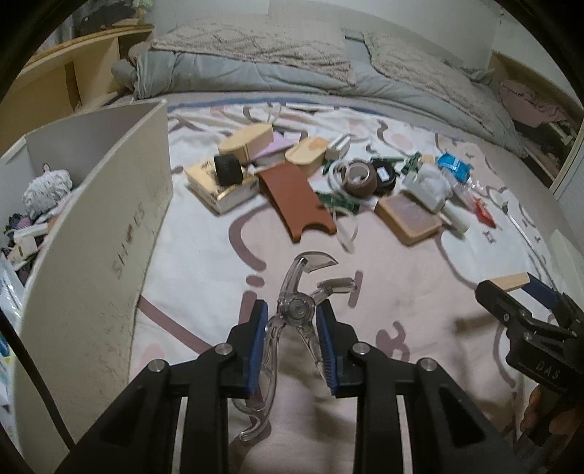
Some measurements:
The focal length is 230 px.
(1) Which has the lower depth value, the point at (x=379, y=193) or the point at (x=359, y=372)?
Solution: the point at (x=359, y=372)
(2) What's the camera depth reading for the point at (x=351, y=391)?
Solution: roughly 2.6 inches
(3) the camera and the point at (x=364, y=254) less than 14 inches apart?
Solution: yes
(4) Is distance camera to the point at (x=406, y=251) smaller than 6 inches?
Solution: no
